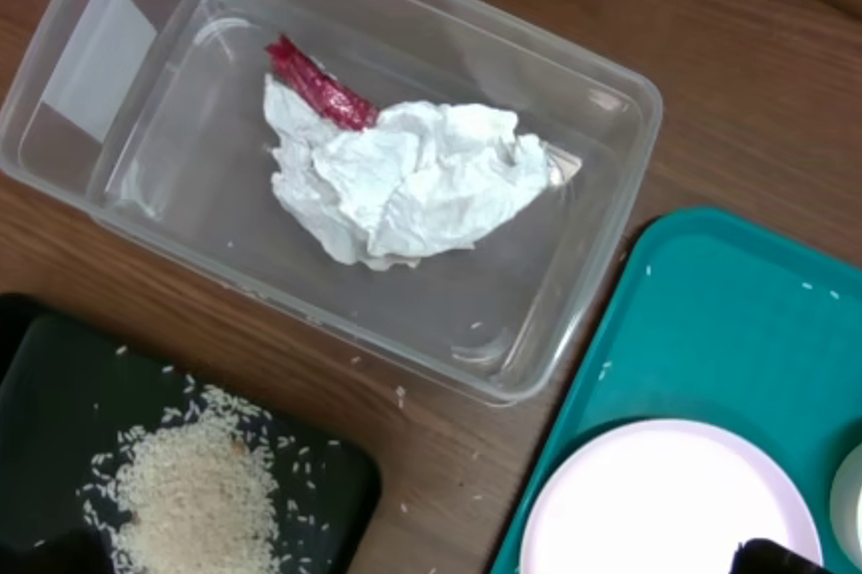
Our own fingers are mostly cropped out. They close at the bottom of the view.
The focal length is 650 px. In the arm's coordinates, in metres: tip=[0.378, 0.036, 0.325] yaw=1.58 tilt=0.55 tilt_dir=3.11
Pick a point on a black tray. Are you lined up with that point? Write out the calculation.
Black tray: at (2, 393)
Where the gripper would land: (406, 433)
Error right in the picture ≈ -0.266 m
Error up in the picture ≈ 0.021 m
Picture right, in the arm's axes = (cos(yaw), sin(yaw)) = (cos(1.58), sin(1.58)) = (-0.009, 1.000)
Picture up, in the arm's axes = (-sin(yaw), cos(yaw)) = (-1.000, -0.009)
Move = error right * picture right + error up * picture up = -0.266 * (-0.009, 1.000) + 0.021 * (-1.000, -0.009) = (-0.019, -0.266) m
New position = tip + move = (0.378, 0.036) + (-0.019, -0.266) = (0.359, -0.230) m
Distance to move = sqrt((-0.019)^2 + (-0.266)^2) = 0.267 m
Lined up (within 0.02 m)? 0.267 >= 0.02, so no
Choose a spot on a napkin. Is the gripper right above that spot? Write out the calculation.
Napkin: at (406, 176)
Where the gripper would land: (406, 433)
Error right in the picture ≈ -0.004 m
Error up in the picture ≈ 0.155 m
Picture right, in the arm's axes = (cos(yaw), sin(yaw)) = (cos(1.58), sin(1.58)) = (-0.009, 1.000)
Picture up, in the arm's axes = (-sin(yaw), cos(yaw)) = (-1.000, -0.009)
Move = error right * picture right + error up * picture up = -0.004 * (-0.009, 1.000) + 0.155 * (-1.000, -0.009) = (-0.155, -0.005) m
New position = tip + move = (0.378, 0.036) + (-0.155, -0.005) = (0.223, 0.031) m
Distance to move = sqrt((-0.155)^2 + (-0.005)^2) = 0.155 m
Lined up (within 0.02 m)? 0.155 >= 0.02, so no
